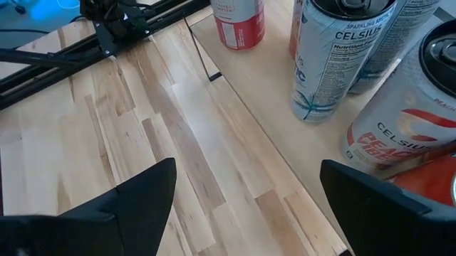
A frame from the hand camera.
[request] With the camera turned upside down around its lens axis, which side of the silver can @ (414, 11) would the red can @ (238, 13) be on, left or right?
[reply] right
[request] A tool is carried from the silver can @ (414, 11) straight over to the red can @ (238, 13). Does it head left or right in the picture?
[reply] left
